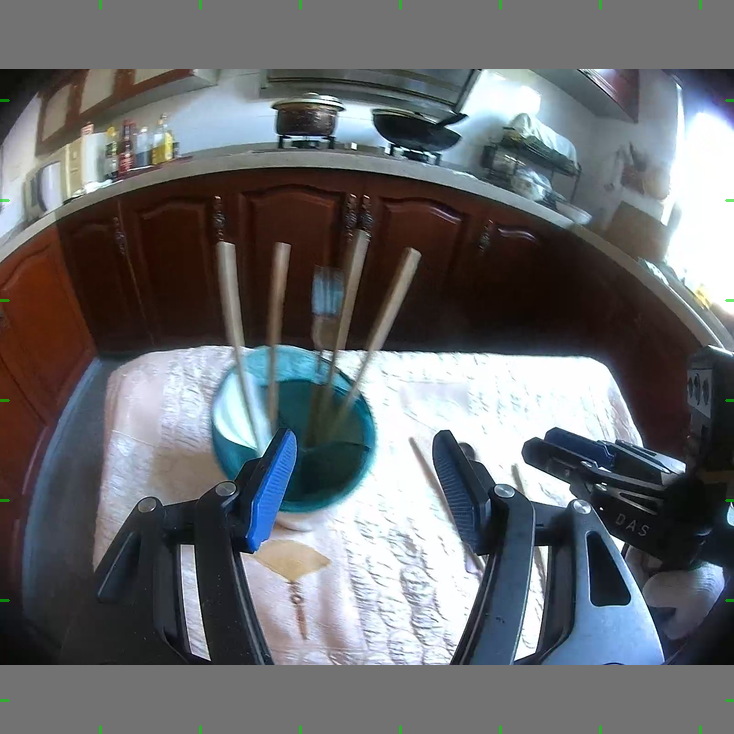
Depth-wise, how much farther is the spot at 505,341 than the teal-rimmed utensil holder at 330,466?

About 930mm.

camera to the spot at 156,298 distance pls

About 808mm.

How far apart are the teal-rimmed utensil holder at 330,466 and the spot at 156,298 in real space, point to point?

About 1000mm.

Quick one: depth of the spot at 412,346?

About 1121mm.

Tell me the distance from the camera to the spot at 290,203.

About 688mm.

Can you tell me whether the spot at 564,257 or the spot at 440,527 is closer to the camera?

The spot at 440,527.

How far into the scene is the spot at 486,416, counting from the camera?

About 361mm.

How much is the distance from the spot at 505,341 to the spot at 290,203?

About 1018mm.

